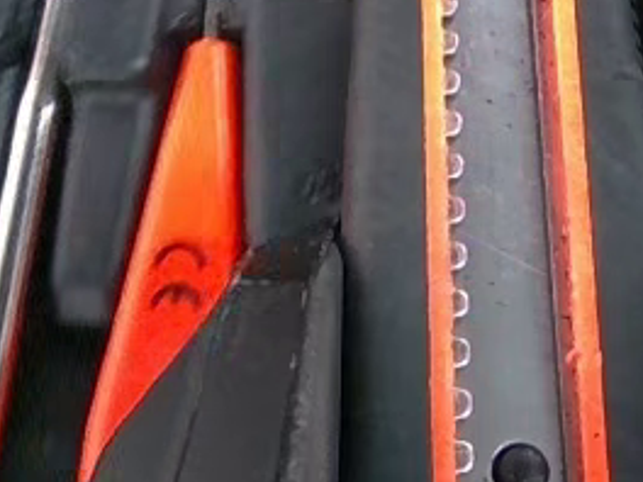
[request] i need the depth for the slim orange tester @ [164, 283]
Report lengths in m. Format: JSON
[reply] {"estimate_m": 0.107}
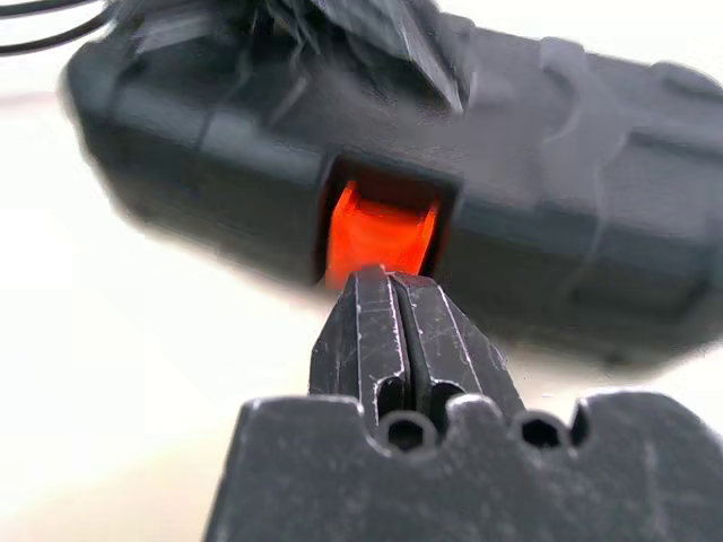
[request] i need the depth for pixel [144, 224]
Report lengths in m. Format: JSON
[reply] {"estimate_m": 0.165}
